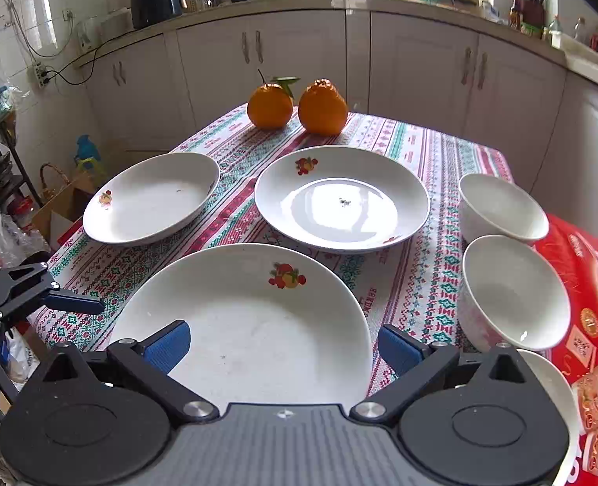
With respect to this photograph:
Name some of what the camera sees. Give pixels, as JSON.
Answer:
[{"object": "red box", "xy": [580, 302]}, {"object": "cardboard box", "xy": [60, 212]}]

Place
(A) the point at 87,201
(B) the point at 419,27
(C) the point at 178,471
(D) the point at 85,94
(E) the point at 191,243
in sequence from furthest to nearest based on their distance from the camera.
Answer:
1. (D) the point at 85,94
2. (A) the point at 87,201
3. (B) the point at 419,27
4. (E) the point at 191,243
5. (C) the point at 178,471

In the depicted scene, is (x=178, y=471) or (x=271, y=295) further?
(x=271, y=295)

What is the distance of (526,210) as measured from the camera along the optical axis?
9.92 inches

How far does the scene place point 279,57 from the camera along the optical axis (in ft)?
3.182

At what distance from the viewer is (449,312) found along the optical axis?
22.0cm

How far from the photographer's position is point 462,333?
20.5 centimetres

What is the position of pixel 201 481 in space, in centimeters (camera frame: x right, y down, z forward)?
(-1.6, 3.9, 3.4)

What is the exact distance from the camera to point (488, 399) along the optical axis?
5.2cm

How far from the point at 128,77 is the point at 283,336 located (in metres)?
1.651

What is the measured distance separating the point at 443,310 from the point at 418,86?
0.958 meters

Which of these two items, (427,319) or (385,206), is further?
(385,206)

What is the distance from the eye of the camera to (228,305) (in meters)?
0.229

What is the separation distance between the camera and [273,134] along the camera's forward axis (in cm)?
47.1

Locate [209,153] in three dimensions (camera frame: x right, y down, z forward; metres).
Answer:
(-0.141, -0.144, 0.434)

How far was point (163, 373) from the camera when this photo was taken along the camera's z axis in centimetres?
6.7

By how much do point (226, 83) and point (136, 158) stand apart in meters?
0.874

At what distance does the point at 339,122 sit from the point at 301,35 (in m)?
0.735
